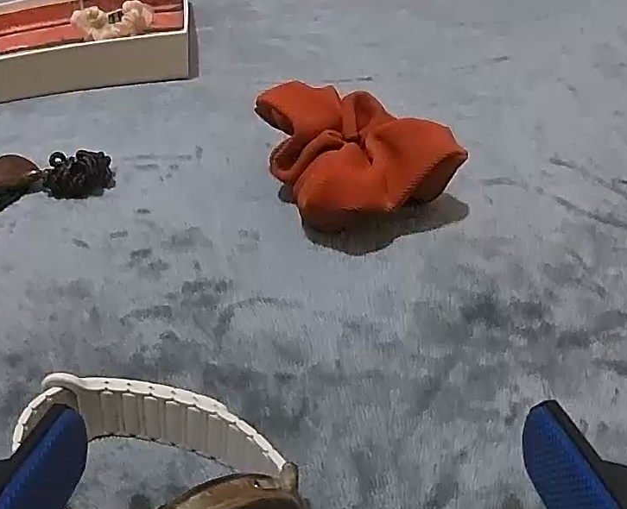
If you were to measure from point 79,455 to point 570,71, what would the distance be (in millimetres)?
435

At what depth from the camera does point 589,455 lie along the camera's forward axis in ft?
0.279

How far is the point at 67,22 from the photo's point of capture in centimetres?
49.7

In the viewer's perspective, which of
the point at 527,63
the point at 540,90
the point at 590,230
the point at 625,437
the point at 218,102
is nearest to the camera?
the point at 625,437

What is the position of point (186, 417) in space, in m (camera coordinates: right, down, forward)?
(-0.036, 0.047, 0.146)

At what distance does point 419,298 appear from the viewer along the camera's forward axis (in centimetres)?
20.0

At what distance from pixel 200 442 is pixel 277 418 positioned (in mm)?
25

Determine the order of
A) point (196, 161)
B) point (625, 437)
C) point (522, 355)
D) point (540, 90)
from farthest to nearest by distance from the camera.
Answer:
point (540, 90), point (196, 161), point (522, 355), point (625, 437)

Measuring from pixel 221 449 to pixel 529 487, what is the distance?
94 millimetres

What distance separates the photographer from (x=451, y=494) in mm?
142

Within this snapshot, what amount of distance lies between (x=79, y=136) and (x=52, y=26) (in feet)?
0.996

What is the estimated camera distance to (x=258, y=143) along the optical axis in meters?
0.286

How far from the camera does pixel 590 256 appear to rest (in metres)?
0.225

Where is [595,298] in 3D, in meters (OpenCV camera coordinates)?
(0.121, 0.019, 0.206)

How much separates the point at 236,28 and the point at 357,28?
115 mm

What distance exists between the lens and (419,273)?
0.209m

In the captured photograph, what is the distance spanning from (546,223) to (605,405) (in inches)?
4.00

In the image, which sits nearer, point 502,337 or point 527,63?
point 502,337

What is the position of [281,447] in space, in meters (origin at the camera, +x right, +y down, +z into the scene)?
(-0.009, 0.057, 0.151)

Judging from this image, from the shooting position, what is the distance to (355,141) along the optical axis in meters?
0.226

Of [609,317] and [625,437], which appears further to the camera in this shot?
[609,317]

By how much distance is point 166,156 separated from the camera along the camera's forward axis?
270 mm

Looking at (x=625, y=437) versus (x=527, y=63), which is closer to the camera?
(x=625, y=437)
